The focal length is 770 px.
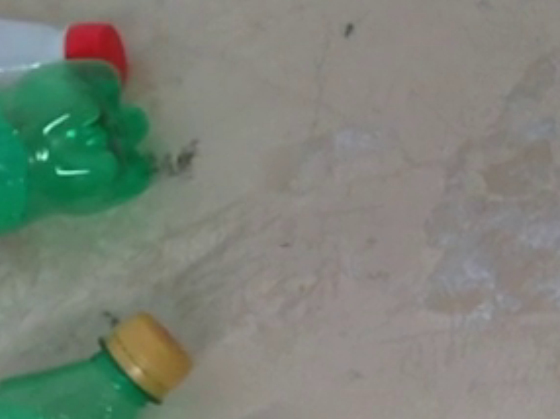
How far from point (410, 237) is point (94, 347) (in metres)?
0.139

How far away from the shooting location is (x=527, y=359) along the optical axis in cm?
26.6

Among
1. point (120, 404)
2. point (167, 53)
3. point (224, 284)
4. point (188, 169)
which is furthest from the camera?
point (167, 53)

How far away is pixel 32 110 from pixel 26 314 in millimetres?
90

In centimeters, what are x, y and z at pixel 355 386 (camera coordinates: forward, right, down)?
(28.3, 2.8, 6.6)

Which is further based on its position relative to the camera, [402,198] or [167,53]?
[167,53]

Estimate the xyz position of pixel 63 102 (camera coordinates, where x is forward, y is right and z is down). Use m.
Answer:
(0.314, -0.082, -0.040)

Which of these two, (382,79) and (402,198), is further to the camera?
(382,79)

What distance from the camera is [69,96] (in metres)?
0.315

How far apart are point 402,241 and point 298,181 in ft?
0.177

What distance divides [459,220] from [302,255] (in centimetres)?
6.4

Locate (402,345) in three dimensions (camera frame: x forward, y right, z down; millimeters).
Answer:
(284, 46, 51)

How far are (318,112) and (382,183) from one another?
0.046 metres

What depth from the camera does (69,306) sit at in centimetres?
34.0

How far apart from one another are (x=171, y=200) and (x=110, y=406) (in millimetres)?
104

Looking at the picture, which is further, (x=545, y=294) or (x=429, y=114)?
(x=429, y=114)

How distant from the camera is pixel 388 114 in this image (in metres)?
0.327

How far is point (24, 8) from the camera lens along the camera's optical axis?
42.4cm

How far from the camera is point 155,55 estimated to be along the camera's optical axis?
1.255ft

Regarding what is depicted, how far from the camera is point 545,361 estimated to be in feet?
0.866

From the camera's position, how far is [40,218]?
1.111 feet

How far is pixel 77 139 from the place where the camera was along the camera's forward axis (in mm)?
313

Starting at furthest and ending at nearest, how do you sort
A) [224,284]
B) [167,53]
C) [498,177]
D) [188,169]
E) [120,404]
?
[167,53]
[188,169]
[224,284]
[498,177]
[120,404]
